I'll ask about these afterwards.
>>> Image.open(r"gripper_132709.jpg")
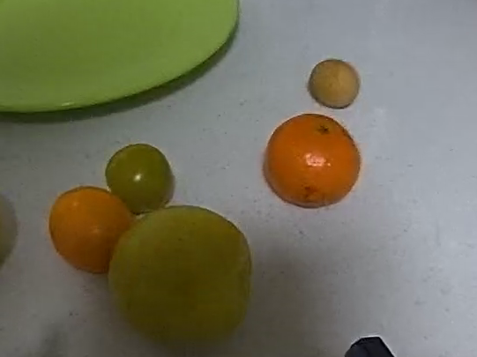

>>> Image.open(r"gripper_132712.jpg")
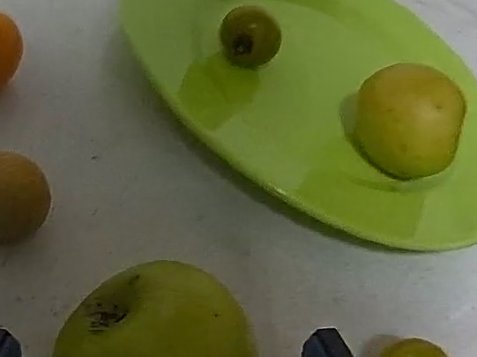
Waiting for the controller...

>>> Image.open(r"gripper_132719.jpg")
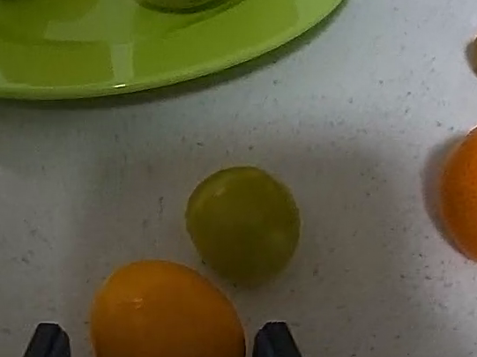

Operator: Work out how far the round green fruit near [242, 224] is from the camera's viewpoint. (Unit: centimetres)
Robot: The image puts the round green fruit near [242, 224] at a depth of 12.9 cm.
